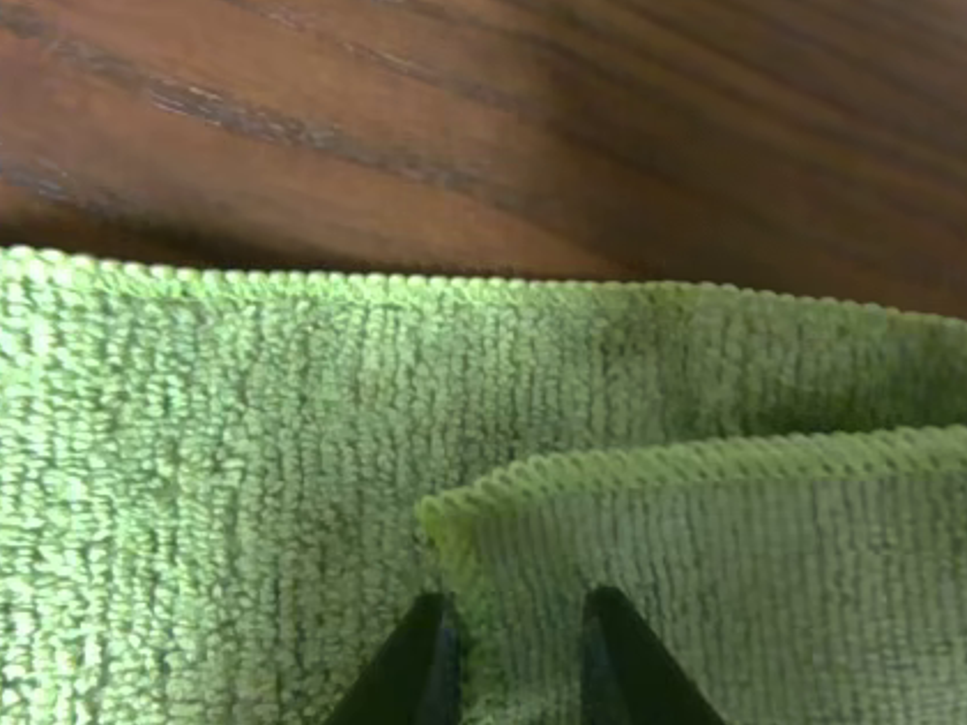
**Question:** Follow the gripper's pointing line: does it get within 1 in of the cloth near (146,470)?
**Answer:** no

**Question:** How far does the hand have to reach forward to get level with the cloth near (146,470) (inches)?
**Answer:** 0.2 in

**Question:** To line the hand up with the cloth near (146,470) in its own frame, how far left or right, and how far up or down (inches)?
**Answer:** left by 1.7 in; up by 0.9 in

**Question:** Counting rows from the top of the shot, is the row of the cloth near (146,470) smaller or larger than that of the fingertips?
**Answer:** smaller

